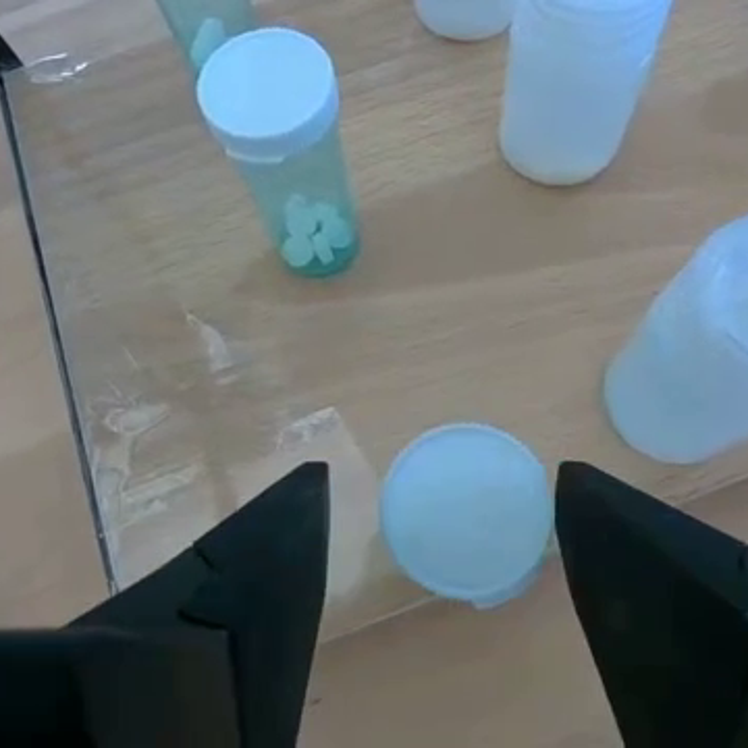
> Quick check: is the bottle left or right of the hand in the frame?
Right
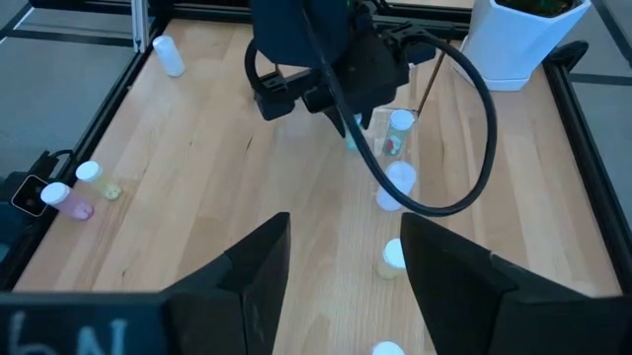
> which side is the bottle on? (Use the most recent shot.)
Left
